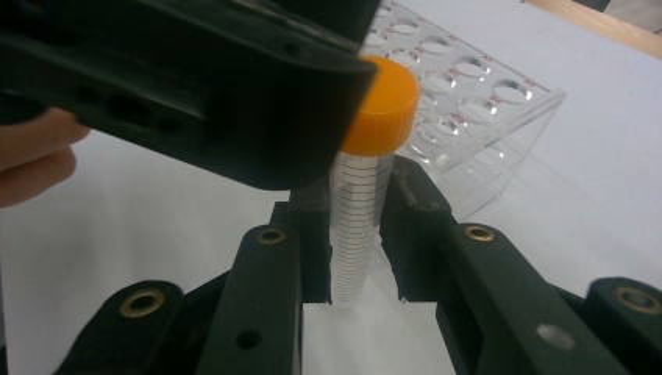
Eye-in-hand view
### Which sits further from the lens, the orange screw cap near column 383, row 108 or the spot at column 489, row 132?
the spot at column 489, row 132

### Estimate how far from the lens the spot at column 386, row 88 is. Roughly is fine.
6 centimeters

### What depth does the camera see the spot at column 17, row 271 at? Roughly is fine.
17 centimeters

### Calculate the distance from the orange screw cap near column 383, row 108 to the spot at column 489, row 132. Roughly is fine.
9 centimeters

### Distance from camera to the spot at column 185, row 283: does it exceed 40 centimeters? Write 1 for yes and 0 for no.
0

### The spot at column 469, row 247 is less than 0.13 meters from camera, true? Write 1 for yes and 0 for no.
1

